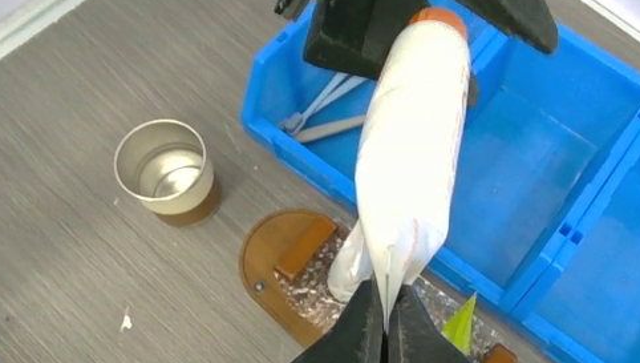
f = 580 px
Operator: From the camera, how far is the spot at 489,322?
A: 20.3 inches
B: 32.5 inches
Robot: A
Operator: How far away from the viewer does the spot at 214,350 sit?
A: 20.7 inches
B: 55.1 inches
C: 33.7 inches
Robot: A
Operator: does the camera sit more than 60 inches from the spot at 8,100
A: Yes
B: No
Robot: B
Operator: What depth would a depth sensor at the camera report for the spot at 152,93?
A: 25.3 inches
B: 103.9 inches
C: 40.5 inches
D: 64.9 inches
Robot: A
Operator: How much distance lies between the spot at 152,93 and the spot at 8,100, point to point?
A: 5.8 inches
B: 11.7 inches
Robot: A
